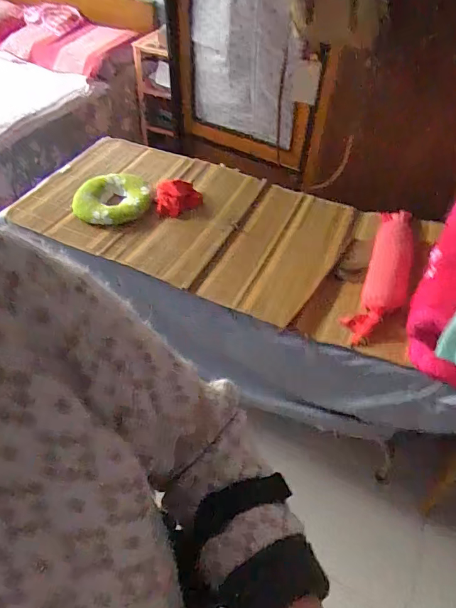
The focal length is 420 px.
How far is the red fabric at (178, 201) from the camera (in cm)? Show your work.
Edge pixels: (154, 198), (202, 198)
Actual size: about 14.6 cm
Size in pixels = 202 - 154 = 48 px
Depth = focal length * actual size / size in pixels = 420 * 14.6 / 48 = 127.8 cm
